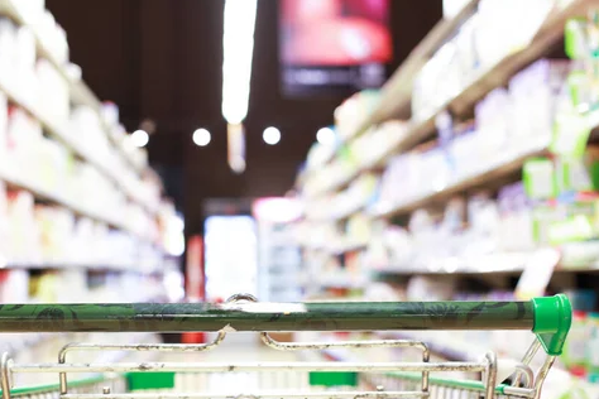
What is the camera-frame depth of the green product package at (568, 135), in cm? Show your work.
Edge pixels: (570, 114), (570, 157)
Actual size parallel to the image plane ≈ 14.5 cm
Size in the image = 157 − 114 = 43 px
Focal length ≈ 650 px
Distance = focal length × actual size / size in the image = 650 × 14.5 / 43 = 219.2 cm
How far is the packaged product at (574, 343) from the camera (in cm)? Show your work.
Edge pixels: (576, 310), (573, 375)
Actual size parallel to the image plane ≈ 22.6 cm
Size in the image = √((576 − 573)² + (375 − 310)²) = 65 px
Distance = focal length × actual size / size in the image = 650 × 22.6 / 65 = 226.0 cm
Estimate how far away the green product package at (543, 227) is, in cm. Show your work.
Edge pixels: (545, 202), (547, 245)
Actual size parallel to the image plane ≈ 16.1 cm
Size in the image = √((547 − 545)² + (245 − 202)²) = 43 px
Distance = focal length × actual size / size in the image = 650 × 16.1 / 43 = 243.4 cm
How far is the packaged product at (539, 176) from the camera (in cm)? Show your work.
Edge pixels: (539, 156), (539, 201)
Actual size parallel to the image plane ≈ 17.0 cm
Size in the image = 201 − 156 = 45 px
Distance = focal length × actual size / size in the image = 650 × 17.0 / 45 = 245.6 cm
